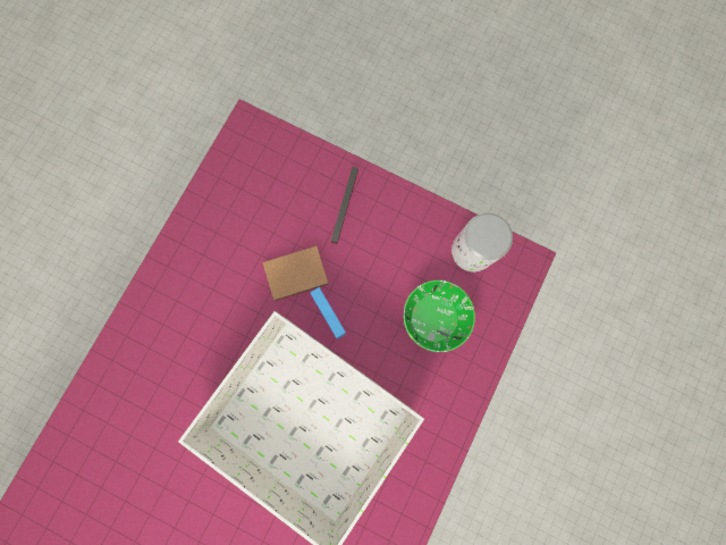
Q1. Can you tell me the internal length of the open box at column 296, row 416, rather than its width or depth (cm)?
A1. 24.7

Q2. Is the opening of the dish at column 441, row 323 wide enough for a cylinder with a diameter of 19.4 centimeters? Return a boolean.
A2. false

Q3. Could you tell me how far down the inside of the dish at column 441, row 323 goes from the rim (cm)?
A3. 4.5

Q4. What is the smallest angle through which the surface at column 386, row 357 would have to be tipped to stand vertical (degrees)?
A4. 90

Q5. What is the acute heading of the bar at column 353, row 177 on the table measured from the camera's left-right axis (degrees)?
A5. 75

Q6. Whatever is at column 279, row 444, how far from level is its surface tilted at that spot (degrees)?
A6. 0

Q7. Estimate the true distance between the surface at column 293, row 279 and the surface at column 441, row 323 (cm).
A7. 25.9

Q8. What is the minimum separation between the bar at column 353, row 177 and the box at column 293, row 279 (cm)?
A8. 2.6

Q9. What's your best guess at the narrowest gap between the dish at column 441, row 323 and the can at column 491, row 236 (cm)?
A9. 4.1

